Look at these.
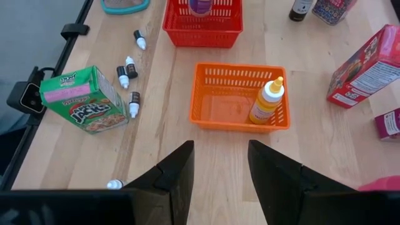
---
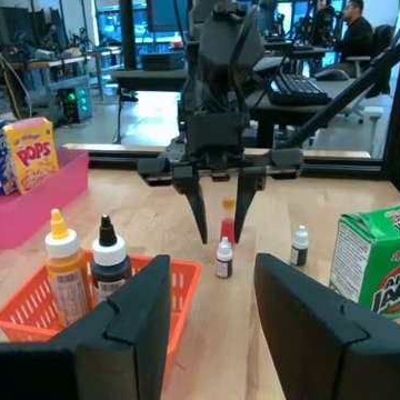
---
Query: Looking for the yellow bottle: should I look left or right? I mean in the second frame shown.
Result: Left.
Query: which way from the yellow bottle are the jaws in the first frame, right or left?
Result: Left.
